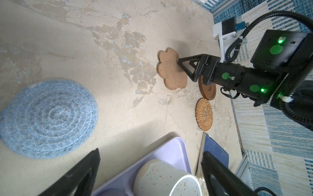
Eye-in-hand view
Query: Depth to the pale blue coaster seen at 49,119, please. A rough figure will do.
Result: 15 cm
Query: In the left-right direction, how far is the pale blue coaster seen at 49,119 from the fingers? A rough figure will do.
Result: left 14 cm
